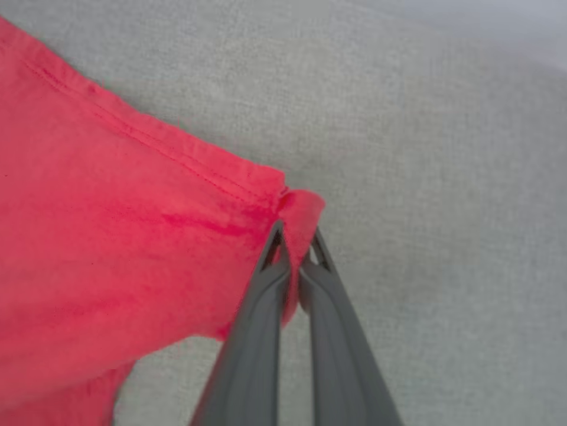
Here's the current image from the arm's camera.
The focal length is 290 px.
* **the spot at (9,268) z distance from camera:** 6.9 inches
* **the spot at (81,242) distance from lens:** 7.3 inches
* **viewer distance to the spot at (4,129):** 7.4 inches
